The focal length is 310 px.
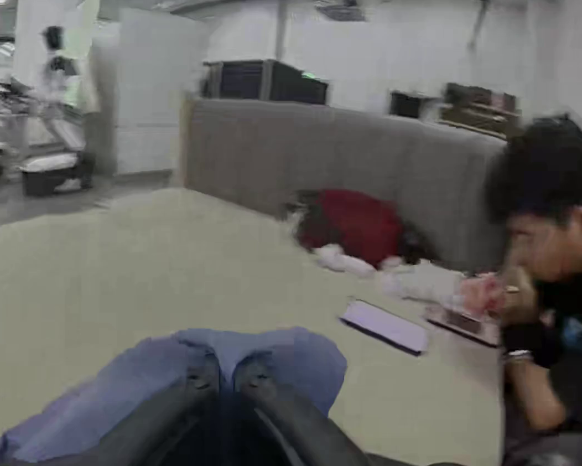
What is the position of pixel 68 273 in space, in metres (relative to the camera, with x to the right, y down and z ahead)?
(-0.421, 0.082, 0.497)

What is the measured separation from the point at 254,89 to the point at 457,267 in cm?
387.8

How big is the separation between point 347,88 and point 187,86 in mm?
3891

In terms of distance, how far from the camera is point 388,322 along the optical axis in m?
0.541

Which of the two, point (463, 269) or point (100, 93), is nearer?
point (463, 269)

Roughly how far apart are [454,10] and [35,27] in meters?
7.326

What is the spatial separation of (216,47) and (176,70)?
15.329ft

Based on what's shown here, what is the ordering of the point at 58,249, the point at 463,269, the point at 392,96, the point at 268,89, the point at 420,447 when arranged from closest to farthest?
the point at 420,447 → the point at 58,249 → the point at 463,269 → the point at 268,89 → the point at 392,96

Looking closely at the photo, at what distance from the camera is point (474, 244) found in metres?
0.681

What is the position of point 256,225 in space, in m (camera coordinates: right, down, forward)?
(-0.096, -0.021, 0.881)

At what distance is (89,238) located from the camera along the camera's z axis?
64.6cm

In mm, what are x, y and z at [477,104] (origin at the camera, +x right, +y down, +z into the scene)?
(3616, -2309, 5044)

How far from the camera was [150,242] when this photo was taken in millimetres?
683

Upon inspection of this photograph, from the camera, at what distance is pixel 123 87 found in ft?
8.029

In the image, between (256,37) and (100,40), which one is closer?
(100,40)

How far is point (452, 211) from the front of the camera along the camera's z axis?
69.4cm

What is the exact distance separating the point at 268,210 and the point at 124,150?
2457mm

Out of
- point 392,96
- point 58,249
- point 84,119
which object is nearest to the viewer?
point 58,249

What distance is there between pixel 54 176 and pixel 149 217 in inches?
79.77

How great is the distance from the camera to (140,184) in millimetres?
2773

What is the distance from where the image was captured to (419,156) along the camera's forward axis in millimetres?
712

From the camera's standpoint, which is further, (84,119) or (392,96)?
(392,96)

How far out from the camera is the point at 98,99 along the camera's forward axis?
263.5 cm
